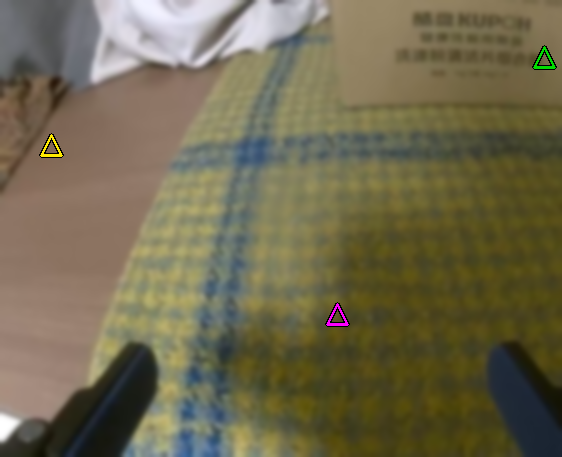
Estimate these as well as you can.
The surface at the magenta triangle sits 22.1 centimeters from the camera.
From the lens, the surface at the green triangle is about 28.0 centimeters away.
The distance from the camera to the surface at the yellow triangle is 49.6 centimeters.
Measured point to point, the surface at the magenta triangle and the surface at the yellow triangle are 47.9 centimeters apart.
